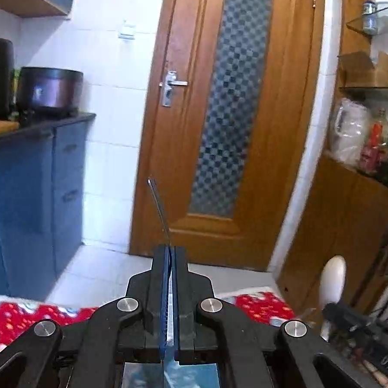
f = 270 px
Query: Report the depth value at the wooden door at (233,93). (Unit: meters)
Result: roughly 1.27 metres
Query: Would you say the dark cooker at (48,91) is behind pixel (243,248), depth-wise, from the camera's view? Reply YES or NO.
Result: NO
Query: Guess how far pixel (135,36) is from the lens. (Unit: meters)
Result: roughly 1.15 metres
Query: Out of pixel (28,317) and pixel (285,198), which is closer in?
Result: pixel (28,317)
Query: Tell me whether pixel (139,43) is closer to the camera than pixel (253,278). Reply YES or NO.
Result: YES
